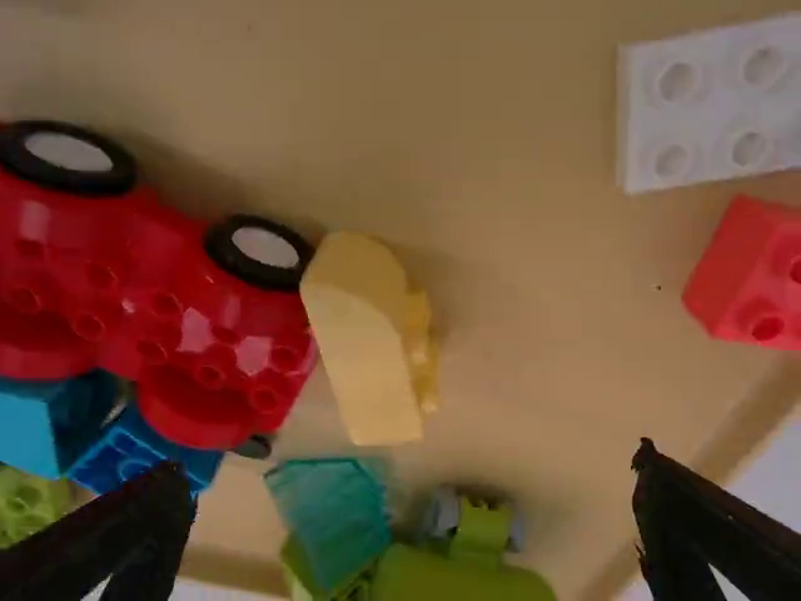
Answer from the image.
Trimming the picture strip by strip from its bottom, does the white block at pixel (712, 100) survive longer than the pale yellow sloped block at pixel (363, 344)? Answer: yes
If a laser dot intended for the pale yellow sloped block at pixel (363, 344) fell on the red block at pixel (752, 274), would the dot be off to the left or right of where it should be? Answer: right
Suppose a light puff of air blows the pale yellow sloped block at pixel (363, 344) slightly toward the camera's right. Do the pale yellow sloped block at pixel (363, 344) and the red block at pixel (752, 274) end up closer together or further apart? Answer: closer together
